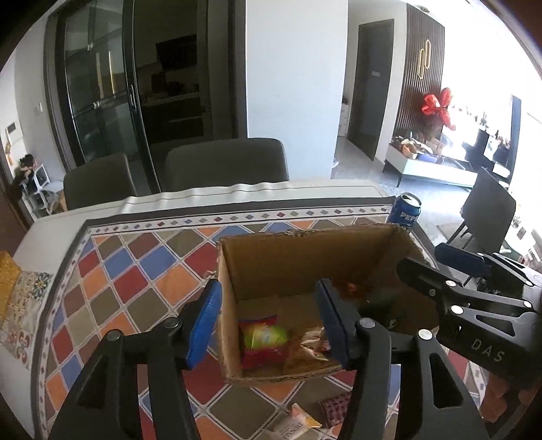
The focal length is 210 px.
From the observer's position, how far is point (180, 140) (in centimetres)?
278.3

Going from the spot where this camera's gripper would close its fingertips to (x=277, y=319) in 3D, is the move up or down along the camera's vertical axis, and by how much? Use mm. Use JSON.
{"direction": "down", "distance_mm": 98}

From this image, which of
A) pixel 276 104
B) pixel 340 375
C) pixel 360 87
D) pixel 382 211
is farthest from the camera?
pixel 360 87

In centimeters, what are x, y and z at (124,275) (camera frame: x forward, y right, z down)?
(34.5, -29.5, 9.2)

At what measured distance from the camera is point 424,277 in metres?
0.108

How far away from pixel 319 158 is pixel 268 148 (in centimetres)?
88.9

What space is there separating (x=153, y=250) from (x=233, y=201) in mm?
232

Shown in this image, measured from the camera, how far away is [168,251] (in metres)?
0.397

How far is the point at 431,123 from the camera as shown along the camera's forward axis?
1673 millimetres

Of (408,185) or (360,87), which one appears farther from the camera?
(360,87)

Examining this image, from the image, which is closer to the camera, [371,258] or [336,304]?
[336,304]

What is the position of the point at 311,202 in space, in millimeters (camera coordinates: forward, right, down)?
(521, 108, -70)

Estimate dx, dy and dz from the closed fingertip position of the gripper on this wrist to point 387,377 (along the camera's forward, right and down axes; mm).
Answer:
(-85, 38, 12)

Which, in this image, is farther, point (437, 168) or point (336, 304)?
point (437, 168)

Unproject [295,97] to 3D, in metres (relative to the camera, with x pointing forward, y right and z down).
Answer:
(1.042, 0.161, -0.784)

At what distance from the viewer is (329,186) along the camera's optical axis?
58.4 cm

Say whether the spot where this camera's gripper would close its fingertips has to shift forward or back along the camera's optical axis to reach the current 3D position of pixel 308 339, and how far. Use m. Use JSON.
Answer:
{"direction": "forward", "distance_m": 0.088}

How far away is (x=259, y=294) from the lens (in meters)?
0.304

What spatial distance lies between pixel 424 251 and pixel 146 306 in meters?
0.596

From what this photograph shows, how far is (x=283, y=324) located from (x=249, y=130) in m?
1.154

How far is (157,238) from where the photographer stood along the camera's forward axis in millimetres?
422

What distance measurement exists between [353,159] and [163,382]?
286.8cm

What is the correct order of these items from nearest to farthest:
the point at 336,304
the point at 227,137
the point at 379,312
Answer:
the point at 336,304 < the point at 379,312 < the point at 227,137

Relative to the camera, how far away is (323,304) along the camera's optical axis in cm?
10.1

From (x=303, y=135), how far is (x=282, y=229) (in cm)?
100.2

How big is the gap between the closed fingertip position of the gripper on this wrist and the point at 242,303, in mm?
196

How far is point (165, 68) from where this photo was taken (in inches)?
86.35
